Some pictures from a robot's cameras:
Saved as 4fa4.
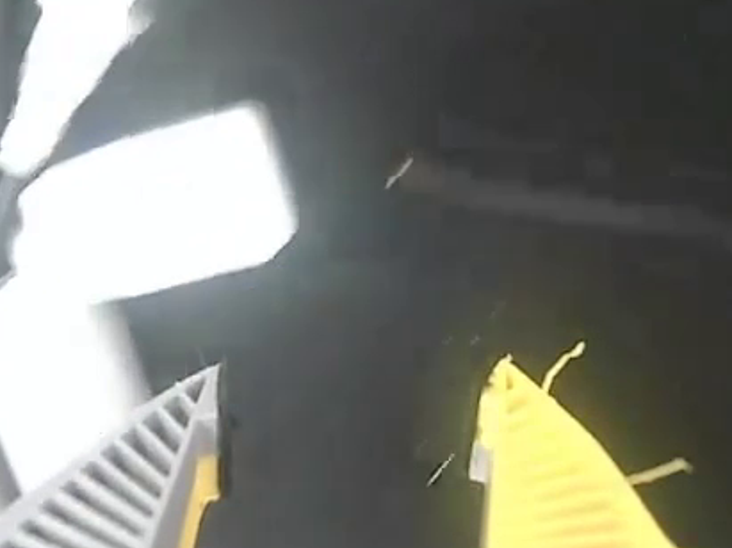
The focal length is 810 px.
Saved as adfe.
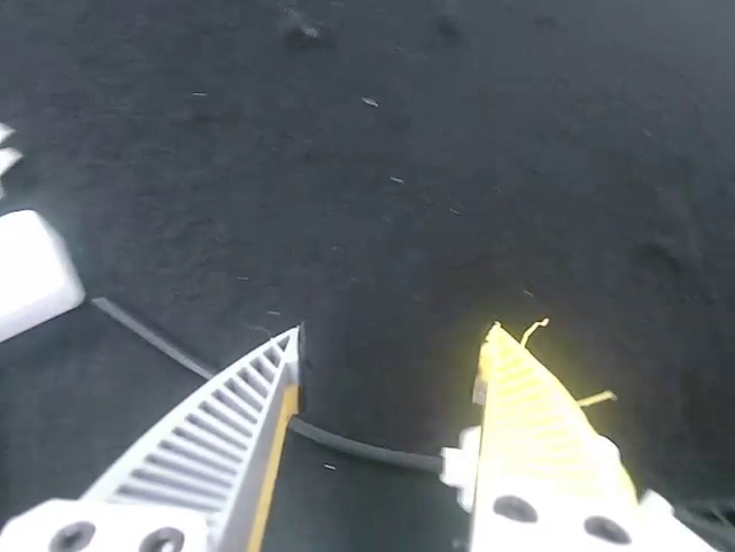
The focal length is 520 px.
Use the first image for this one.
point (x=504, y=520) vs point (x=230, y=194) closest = Point (x=504, y=520)
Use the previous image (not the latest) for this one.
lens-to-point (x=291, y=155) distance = 181 mm
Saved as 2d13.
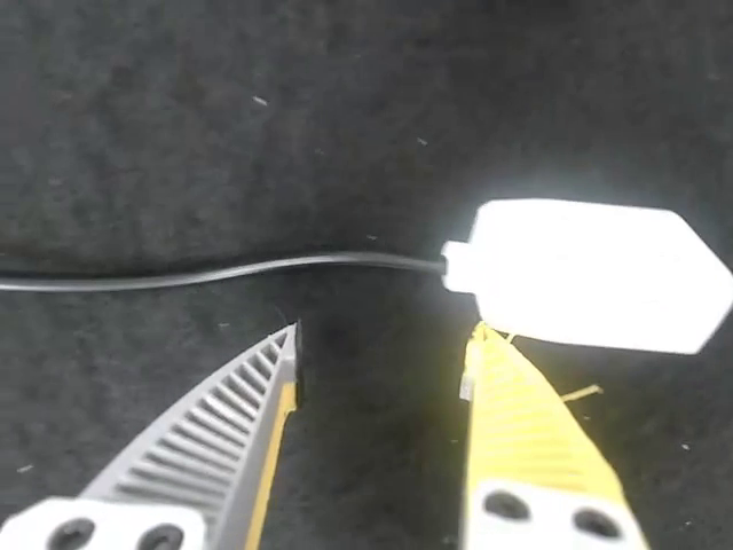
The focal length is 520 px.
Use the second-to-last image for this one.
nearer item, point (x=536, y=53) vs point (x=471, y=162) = Point (x=471, y=162)
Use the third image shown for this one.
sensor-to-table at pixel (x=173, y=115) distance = 123 mm
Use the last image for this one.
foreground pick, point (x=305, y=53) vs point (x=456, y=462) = Point (x=305, y=53)
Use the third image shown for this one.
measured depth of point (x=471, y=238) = 135 mm
